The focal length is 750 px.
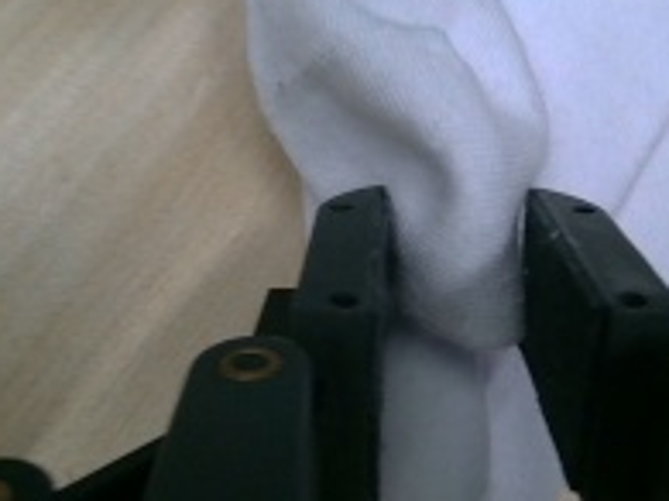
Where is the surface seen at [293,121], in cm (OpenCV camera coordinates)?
(-0.6, -1.8, 10.6)

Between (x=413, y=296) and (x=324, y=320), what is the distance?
28 millimetres

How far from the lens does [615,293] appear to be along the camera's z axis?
0.240 feet

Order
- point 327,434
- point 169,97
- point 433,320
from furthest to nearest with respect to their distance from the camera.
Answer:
point 169,97, point 433,320, point 327,434

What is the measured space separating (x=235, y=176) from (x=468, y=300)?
0.044m

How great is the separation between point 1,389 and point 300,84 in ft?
0.195

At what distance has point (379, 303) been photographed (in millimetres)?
77

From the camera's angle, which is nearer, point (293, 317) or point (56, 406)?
point (293, 317)

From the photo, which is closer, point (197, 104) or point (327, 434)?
point (327, 434)

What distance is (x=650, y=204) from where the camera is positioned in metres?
0.119

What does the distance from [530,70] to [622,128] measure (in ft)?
0.064

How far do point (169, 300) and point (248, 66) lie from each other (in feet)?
0.130

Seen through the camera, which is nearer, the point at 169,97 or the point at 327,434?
the point at 327,434

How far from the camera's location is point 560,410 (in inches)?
3.23

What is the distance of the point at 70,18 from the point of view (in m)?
0.122

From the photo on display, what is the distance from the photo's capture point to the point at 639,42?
0.125m

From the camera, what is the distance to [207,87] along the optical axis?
122 millimetres

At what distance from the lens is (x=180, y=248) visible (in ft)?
0.380

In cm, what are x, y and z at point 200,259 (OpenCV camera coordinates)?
(-2.0, 0.1, 11.6)

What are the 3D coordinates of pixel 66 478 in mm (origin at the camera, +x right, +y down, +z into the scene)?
(-37, 32, 107)

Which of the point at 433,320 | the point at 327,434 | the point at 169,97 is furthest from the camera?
the point at 169,97

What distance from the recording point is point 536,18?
0.122 meters
